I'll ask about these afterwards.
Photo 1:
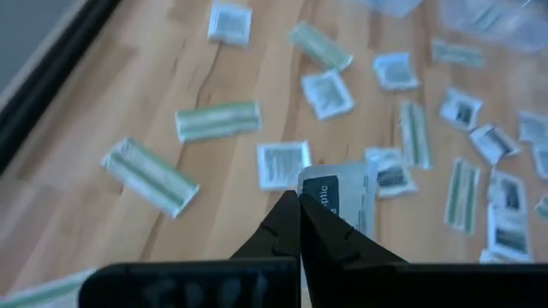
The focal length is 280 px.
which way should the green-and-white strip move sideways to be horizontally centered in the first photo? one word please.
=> right
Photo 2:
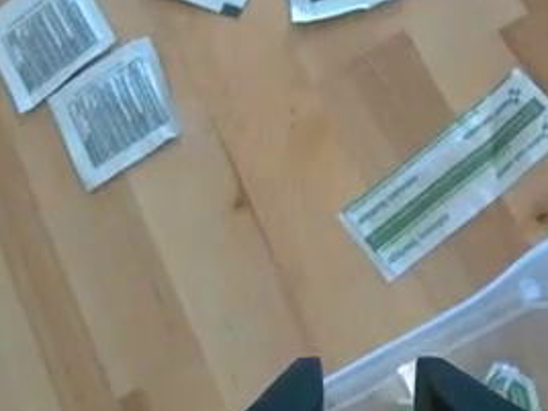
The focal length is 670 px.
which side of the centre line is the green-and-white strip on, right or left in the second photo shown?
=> right
